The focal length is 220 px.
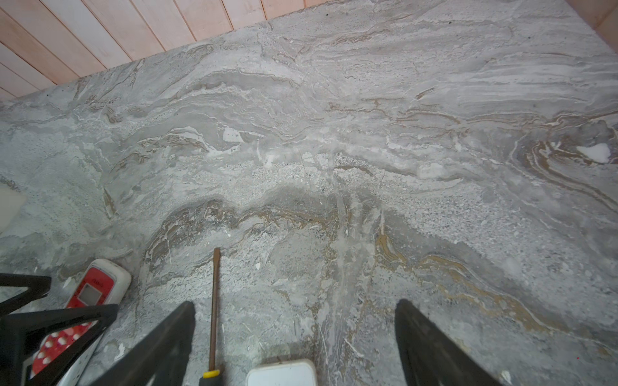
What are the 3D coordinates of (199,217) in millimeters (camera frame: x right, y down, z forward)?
(-108, 31, 250)

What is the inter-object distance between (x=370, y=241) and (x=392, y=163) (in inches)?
3.17

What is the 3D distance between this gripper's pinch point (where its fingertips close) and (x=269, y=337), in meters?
0.119

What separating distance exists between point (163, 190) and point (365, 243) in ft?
0.819

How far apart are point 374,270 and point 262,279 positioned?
103mm

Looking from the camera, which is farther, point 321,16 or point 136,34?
point 136,34

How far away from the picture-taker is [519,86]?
22.3 cm

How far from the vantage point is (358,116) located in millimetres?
254

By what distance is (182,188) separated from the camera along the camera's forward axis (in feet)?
0.888

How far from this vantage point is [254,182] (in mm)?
251

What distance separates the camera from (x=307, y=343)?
0.590 feet

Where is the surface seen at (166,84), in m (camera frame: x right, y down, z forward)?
(-0.212, -0.164, 0.362)

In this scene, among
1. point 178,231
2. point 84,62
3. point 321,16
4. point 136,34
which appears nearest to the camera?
point 178,231

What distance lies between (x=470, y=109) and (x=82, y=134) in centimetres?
55.7

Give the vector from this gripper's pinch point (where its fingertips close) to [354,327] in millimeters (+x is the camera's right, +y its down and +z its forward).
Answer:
(51, 56, 83)

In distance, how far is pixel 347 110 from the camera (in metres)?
0.261

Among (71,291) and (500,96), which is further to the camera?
(71,291)

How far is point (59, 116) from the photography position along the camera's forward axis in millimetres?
401

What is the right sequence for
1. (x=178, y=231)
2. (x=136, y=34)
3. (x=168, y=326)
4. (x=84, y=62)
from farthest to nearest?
(x=84, y=62) → (x=136, y=34) → (x=178, y=231) → (x=168, y=326)

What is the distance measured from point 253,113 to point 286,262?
18.9cm

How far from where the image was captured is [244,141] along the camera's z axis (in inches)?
10.92

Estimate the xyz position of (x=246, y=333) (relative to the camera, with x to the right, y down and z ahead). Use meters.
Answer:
(-0.042, 0.121, 0.193)

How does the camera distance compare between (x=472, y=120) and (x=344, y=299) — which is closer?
(x=344, y=299)

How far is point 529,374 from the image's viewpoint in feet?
0.477

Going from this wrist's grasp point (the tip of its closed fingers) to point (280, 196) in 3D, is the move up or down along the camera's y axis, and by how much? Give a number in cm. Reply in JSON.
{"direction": "up", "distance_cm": 4.3}

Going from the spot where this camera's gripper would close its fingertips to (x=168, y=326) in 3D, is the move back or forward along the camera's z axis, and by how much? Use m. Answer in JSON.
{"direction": "back", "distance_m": 0.017}

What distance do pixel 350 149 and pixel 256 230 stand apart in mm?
132
